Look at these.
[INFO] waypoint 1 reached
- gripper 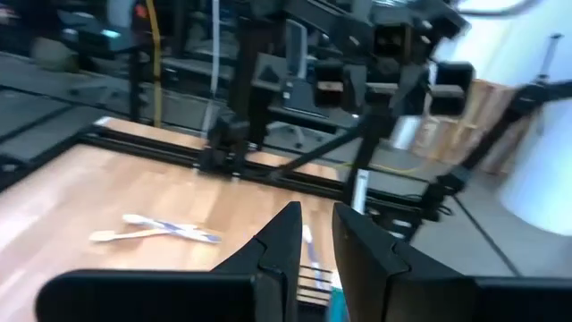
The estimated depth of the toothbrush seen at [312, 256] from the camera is 0.62 m.
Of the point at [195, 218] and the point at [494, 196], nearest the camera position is the point at [195, 218].
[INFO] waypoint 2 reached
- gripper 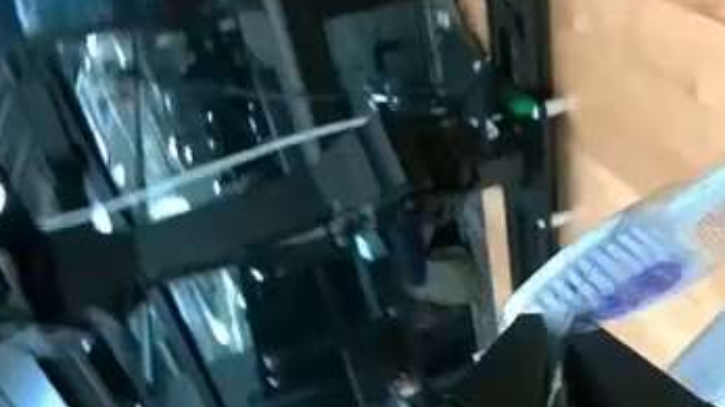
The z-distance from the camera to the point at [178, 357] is 4.03 m.
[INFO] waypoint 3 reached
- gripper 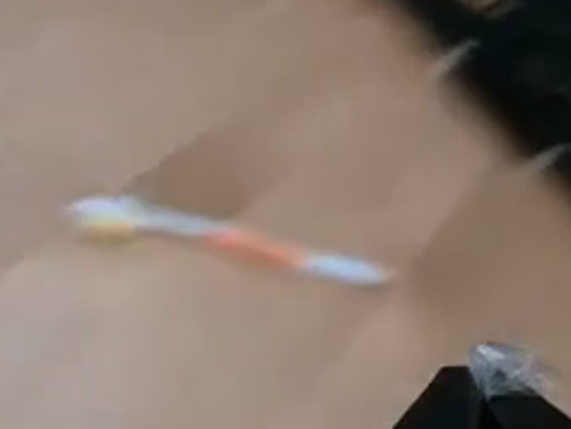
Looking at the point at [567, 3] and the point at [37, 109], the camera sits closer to the point at [37, 109].
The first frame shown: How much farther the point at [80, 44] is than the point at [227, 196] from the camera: 1.12 m.
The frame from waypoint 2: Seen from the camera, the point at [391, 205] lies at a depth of 0.52 m.
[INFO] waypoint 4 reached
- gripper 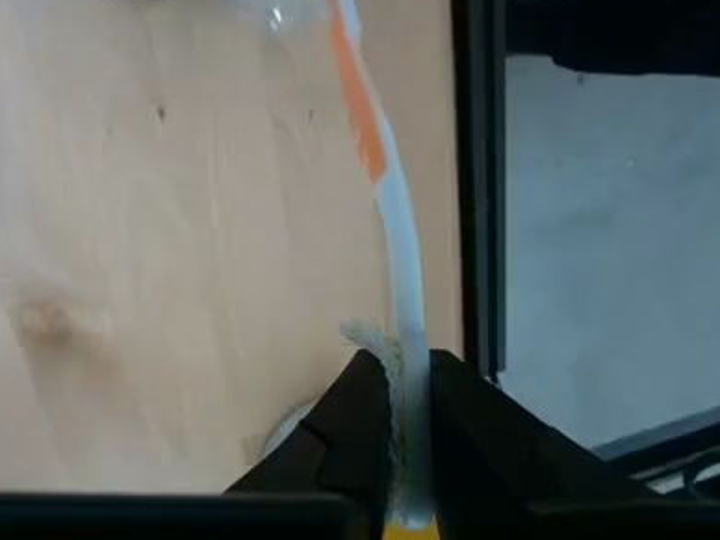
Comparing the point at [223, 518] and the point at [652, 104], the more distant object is the point at [652, 104].
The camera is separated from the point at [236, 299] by 0.32 m.
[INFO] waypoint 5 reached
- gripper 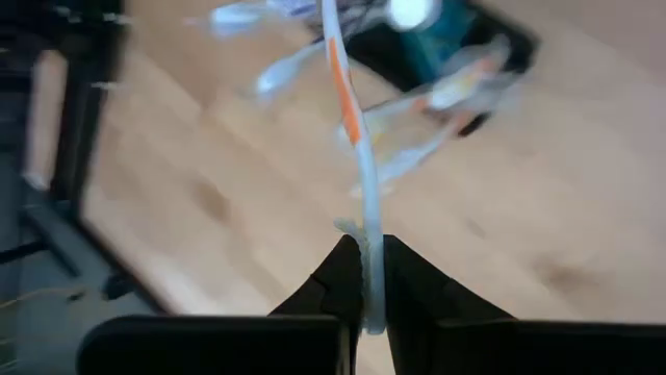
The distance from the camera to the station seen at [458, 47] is 0.29 m.
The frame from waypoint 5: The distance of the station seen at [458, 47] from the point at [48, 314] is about 3.99 m.
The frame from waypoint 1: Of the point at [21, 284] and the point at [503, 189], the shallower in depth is the point at [21, 284].
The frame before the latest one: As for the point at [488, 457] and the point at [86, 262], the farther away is the point at [86, 262].
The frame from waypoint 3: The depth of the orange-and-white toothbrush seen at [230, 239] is 0.43 m.
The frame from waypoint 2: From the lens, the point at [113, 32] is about 3.13 m away.
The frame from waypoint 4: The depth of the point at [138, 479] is 0.34 m.
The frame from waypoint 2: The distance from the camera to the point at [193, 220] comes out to 0.53 m.
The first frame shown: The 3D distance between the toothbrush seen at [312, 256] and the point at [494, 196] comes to 3.67 m.
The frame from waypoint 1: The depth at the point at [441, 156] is 3.77 m.
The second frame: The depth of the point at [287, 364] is 4.24 m.
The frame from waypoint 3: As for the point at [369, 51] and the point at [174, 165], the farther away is the point at [369, 51].
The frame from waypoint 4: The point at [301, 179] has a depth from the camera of 0.31 m.
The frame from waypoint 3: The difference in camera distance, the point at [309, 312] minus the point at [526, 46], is -0.17 m.
